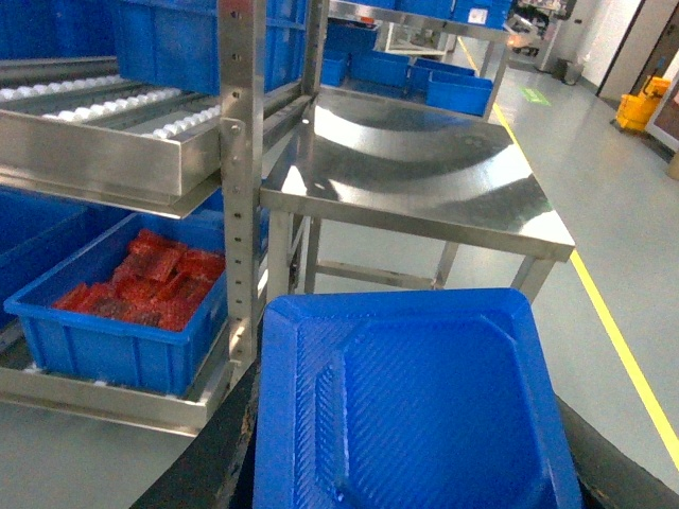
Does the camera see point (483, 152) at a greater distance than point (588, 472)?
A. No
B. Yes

B

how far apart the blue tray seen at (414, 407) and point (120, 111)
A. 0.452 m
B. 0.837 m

B

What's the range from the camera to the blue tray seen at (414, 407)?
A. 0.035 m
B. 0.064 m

B

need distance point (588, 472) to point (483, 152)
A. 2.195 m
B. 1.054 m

B

